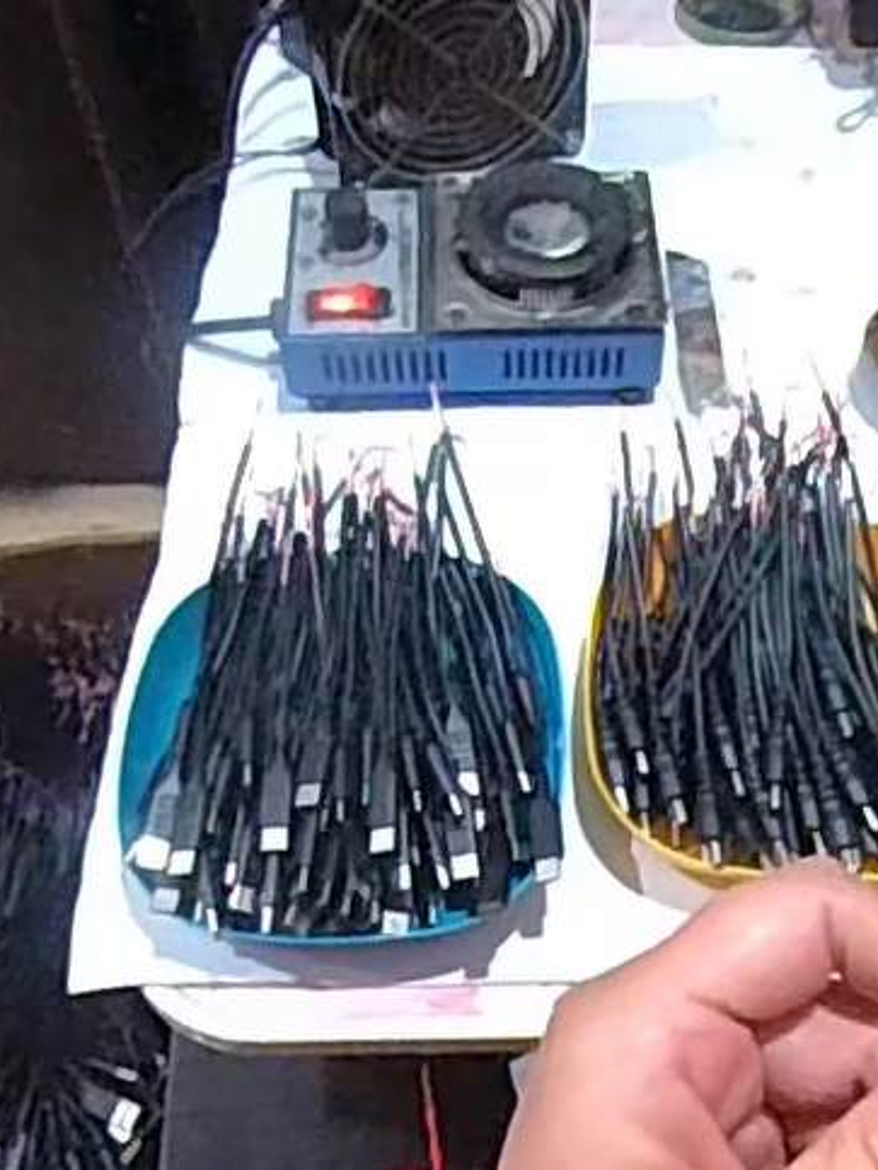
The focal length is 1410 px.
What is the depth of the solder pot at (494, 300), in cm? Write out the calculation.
Edges: (272, 317), (668, 309)
Physical size ≈ 16.0 cm
Size in the image = √((668 - 272)² + (317 - 309)²) = 396 px
Distance = focal length · physical size / size in the image = 1410 · 16.0 / 396 = 57.0 cm
